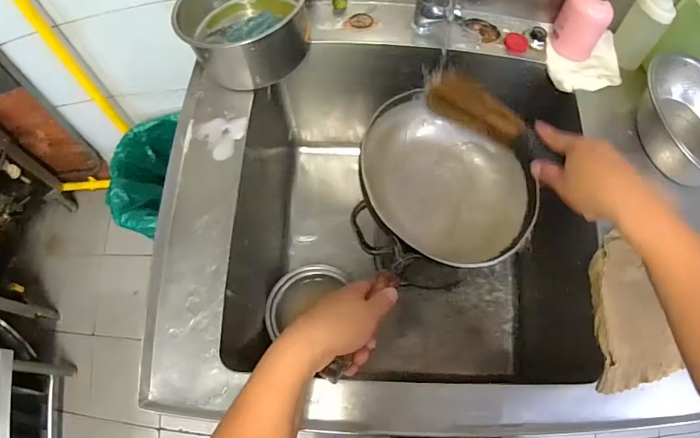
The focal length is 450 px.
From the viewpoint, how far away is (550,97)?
703mm

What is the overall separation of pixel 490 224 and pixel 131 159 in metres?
0.916

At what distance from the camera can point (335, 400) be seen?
1.906 ft

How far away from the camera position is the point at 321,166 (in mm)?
1061

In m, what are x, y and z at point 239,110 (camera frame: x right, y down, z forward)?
(-0.167, -0.169, 0.656)

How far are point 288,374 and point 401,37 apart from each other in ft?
1.885

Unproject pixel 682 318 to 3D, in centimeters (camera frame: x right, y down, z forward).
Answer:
(28.5, 7.2, 29.7)

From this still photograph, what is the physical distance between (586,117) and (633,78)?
0.186 metres

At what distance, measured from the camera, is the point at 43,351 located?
141.4 cm

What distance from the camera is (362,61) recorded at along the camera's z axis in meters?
0.882

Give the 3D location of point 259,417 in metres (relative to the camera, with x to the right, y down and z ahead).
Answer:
(-0.079, 0.168, 0.348)

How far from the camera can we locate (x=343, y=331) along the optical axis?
424 millimetres

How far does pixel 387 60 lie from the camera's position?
876mm

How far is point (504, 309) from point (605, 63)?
536 millimetres

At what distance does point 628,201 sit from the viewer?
34.2 cm

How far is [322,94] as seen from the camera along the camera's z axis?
92.7 cm
